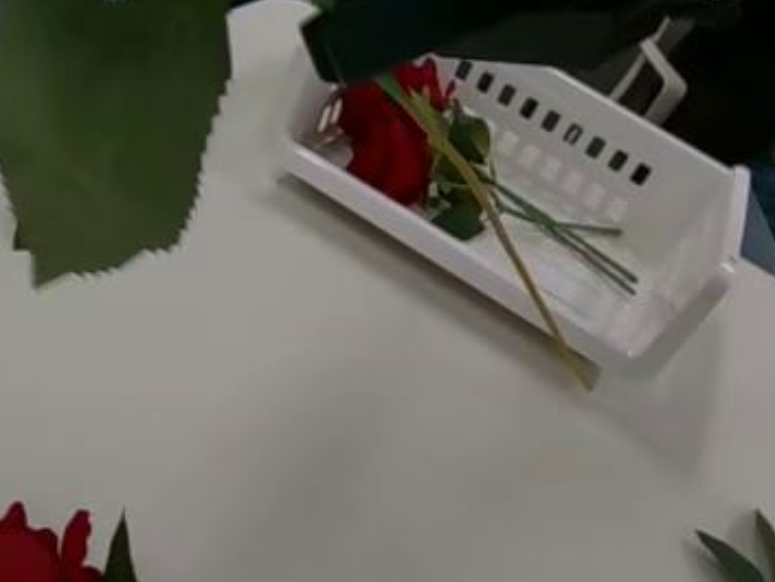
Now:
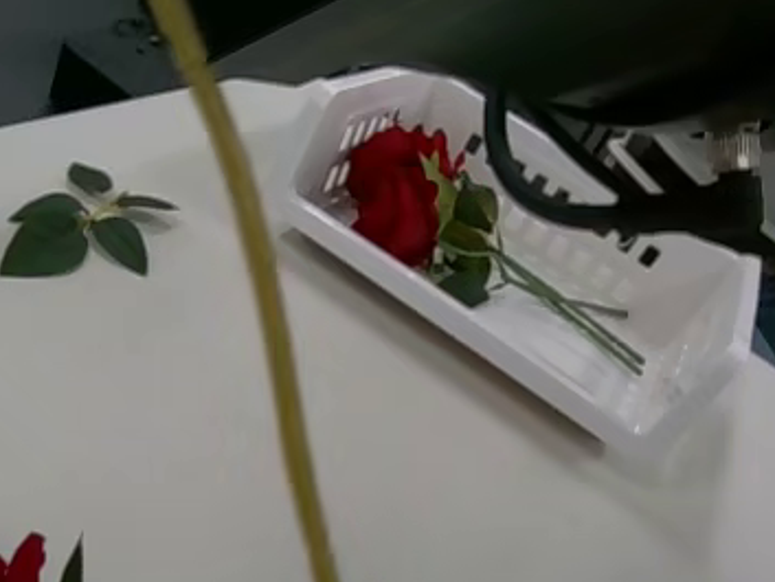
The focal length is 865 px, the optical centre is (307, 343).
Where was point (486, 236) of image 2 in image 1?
[478, 167]
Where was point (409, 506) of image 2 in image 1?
[417, 444]
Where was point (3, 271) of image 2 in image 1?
[16, 244]
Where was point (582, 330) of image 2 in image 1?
[577, 253]
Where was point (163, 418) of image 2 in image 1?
[182, 379]
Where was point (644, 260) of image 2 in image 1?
[635, 178]
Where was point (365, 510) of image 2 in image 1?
[376, 451]
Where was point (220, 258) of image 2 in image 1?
[222, 210]
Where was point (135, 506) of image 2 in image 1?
[164, 466]
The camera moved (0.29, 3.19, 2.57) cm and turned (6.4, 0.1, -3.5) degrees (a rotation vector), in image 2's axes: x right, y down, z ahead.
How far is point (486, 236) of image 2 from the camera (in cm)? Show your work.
Match in image 1: (478, 167)
Lens distortion: small
With the camera's turn undone = (478, 167) rotated by (-6.4, -0.1, 3.5) degrees = (481, 276)
Shift in y = 276 − 236 = 40 px
Pixels from centre = 276 − 343 = -67 px
Depth = (focal length × move down − pixels from centre × move ahead) / shift = (865 × 3.19 − (-67) × 2.57) / 40 = (2759.35 − (-172.19)) / 40 = 2931.54 / 40 = 73.3 cm
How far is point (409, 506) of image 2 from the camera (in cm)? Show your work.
Match in image 1: (417, 444)
Lens distortion: small
With the camera's turn undone = (417, 444) rotated by (-6.4, -0.1, 3.5) degrees = (408, 550)
Shift in y = 550 − 506 = 44 px
Pixels from centre = 550 − 343 = 207 px
Depth = (focal length × move down − pixels from centre × move ahead) / shift = (865 × 3.19 − 207 × 2.57) / 44 = (2759.35 − 531.99) / 44 = 2227.36 / 44 = 50.6 cm
